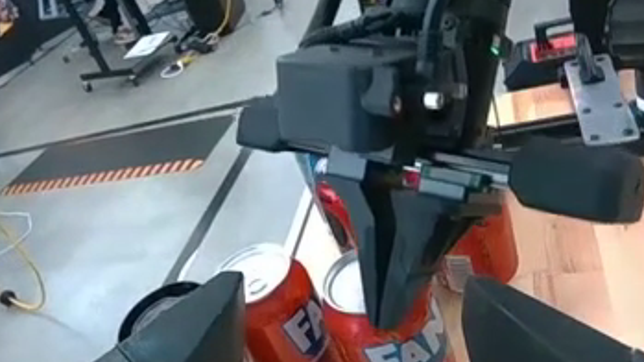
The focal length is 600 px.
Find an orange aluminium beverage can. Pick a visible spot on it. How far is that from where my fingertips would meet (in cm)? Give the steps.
Where the fingertips would meet: at (356, 298), depth ≈ 11.0 cm
Orange aluminium beverage can: at (399, 361), depth ≈ 33.2 cm
Forward = object depth - fingertip depth = 33.2 - 11.0 = 22.2 cm
Right of the fingertips ≈ 4.5 cm
Down from the fingertips ≈ 7.4 cm
Total distance = √(forward² + right² + down²) = √(22.2² + 4.5² + 7.4²) = 23.8 cm
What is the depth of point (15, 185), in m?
3.484
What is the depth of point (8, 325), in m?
2.336
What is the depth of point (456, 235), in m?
0.279
